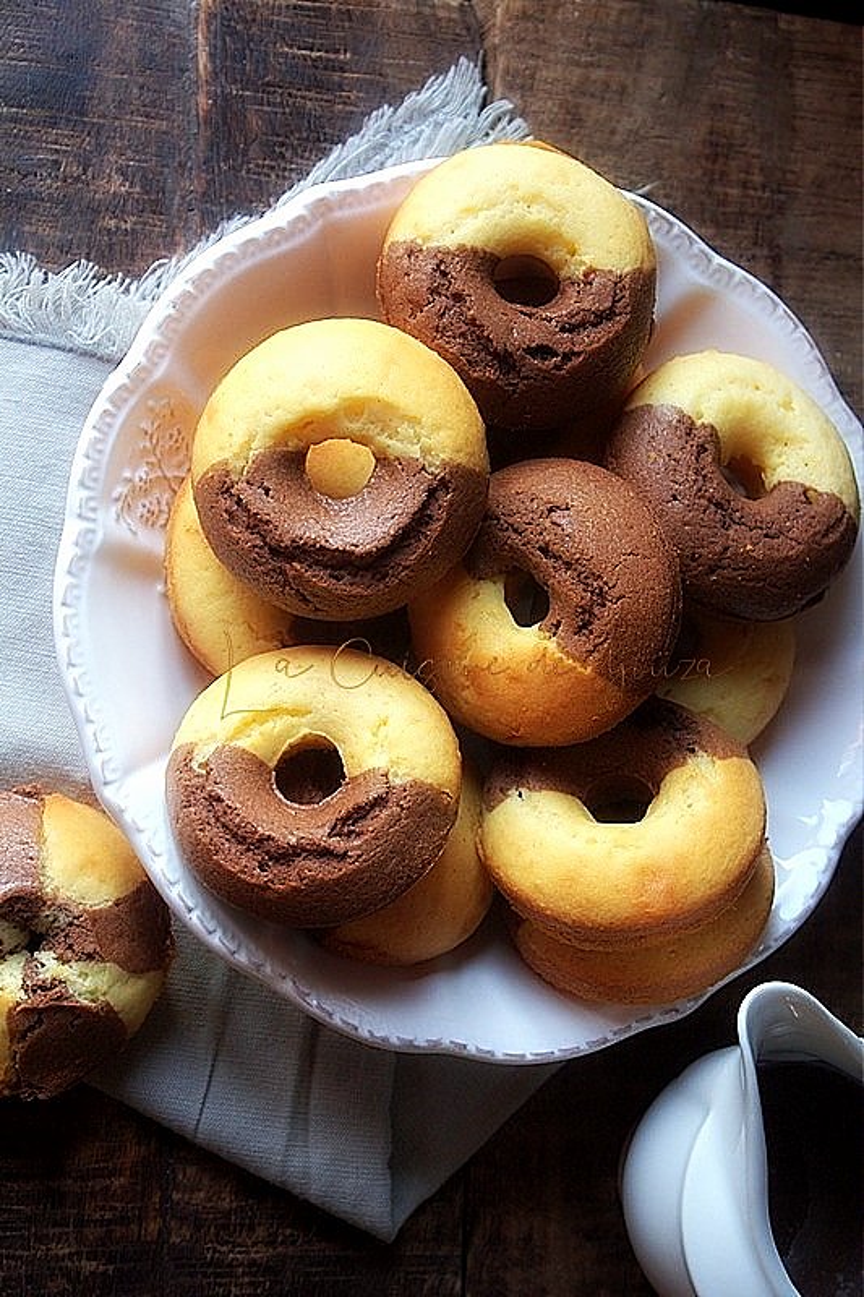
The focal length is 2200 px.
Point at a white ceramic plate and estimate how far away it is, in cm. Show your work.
Position in the image: (166, 676)
Opposite edges: (146, 320), (691, 1007)
Apparent size = √((691 − 146)² + (1007 − 320)²) = 877 px
Physical size ≈ 25.5 cm
Depth = focal length × physical size ÷ apparent size = 2200 × 25.5 ÷ 877 = 64.0 cm
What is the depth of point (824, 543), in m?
0.644
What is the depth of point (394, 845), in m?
0.595
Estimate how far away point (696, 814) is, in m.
0.619
